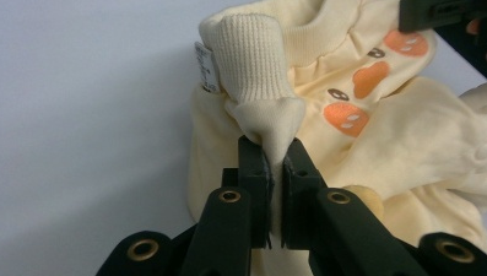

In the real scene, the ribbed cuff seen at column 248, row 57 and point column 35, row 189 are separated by 114mm, point to point.
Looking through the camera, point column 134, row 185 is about 138mm away.
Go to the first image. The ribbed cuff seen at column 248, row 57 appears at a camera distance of 88mm.
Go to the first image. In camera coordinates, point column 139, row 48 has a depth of 186mm.
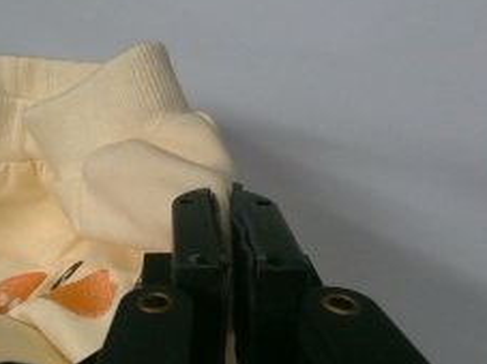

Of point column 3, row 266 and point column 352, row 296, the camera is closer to point column 352, row 296.
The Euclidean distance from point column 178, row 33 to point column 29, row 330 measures 184mm.
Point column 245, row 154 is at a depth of 212mm.
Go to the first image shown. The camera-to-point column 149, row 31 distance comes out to 198mm.
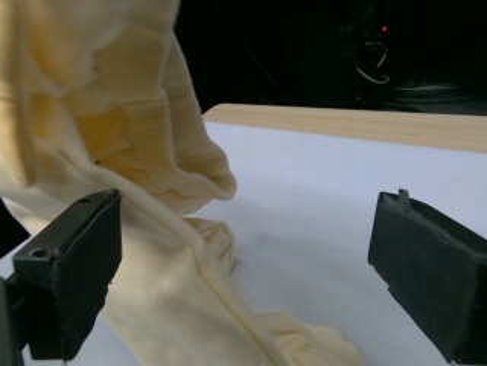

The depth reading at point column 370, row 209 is 338mm.
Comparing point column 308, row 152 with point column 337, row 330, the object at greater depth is point column 308, row 152.
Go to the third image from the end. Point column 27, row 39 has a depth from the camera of 157mm.
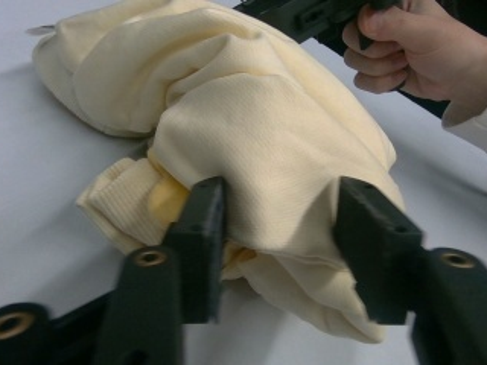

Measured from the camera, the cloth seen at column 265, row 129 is 100mm away.
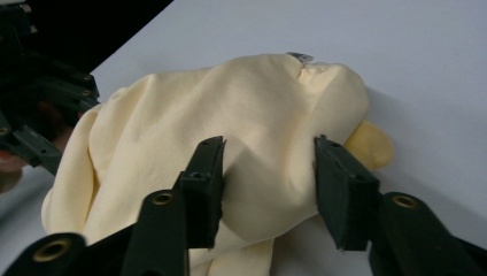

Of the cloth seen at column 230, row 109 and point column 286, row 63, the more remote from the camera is point column 286, row 63.
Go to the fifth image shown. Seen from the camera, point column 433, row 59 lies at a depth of 179mm.
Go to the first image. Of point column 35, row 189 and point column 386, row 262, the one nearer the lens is point column 386, row 262.
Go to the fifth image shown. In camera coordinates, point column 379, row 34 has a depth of 214mm.
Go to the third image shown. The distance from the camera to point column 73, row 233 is 69mm.
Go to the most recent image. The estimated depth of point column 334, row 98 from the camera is 113mm.
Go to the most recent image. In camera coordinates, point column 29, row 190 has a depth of 329mm.
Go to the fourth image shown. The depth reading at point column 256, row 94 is 102mm.
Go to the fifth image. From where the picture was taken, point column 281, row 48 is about 260mm away.
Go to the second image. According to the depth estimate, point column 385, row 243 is 175mm from the camera.
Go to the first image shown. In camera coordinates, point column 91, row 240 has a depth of 119mm.
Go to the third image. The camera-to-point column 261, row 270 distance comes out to 323mm.
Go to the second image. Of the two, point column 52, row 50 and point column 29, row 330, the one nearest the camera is point column 29, row 330.
